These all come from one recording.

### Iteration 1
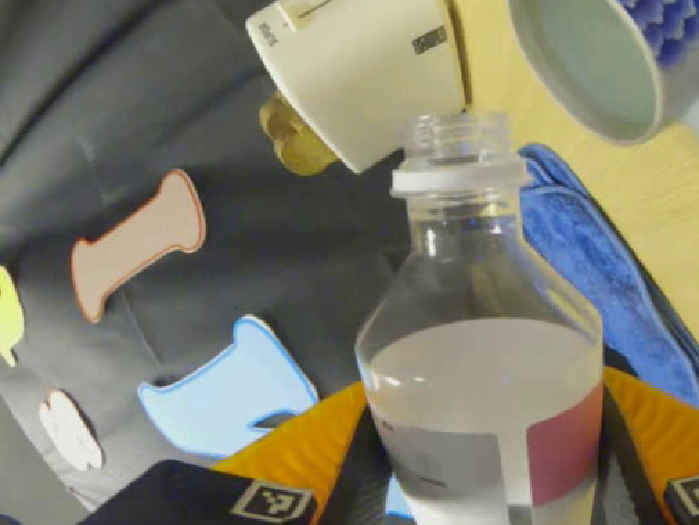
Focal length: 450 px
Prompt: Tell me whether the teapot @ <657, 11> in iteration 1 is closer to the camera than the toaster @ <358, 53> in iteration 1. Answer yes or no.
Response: yes

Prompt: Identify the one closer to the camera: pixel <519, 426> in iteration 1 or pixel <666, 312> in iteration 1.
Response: pixel <519, 426> in iteration 1


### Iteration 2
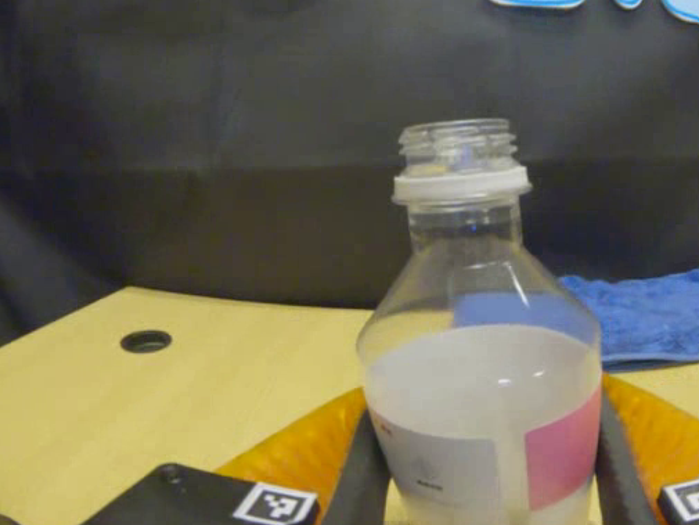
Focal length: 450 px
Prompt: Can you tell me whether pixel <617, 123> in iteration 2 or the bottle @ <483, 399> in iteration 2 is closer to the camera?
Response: bottle @ <483, 399> in iteration 2


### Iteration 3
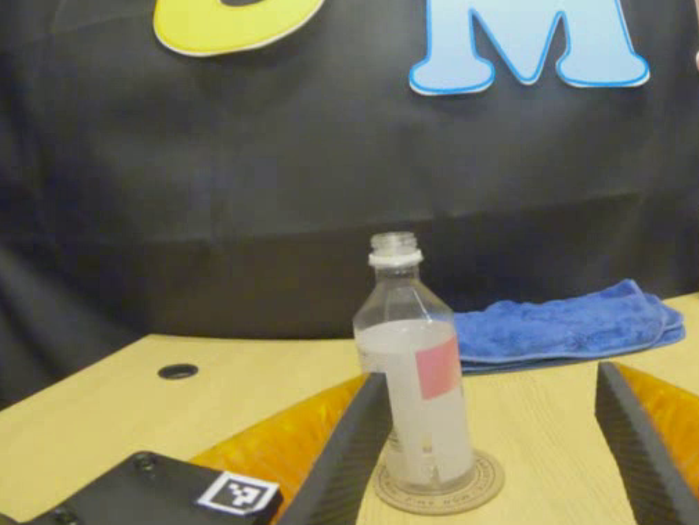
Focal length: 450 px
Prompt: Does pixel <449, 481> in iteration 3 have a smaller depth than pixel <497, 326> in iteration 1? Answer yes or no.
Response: no

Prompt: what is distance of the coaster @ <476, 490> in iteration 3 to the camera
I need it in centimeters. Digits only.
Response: 28.3

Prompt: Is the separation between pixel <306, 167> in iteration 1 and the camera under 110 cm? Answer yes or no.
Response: yes

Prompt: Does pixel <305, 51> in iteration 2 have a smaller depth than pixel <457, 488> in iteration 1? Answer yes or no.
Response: no

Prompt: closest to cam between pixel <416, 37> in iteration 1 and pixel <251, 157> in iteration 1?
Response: pixel <416, 37> in iteration 1

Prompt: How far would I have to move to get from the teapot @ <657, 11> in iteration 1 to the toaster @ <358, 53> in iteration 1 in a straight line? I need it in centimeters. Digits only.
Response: 29.1

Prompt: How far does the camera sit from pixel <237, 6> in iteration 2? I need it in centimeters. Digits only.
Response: 41.3

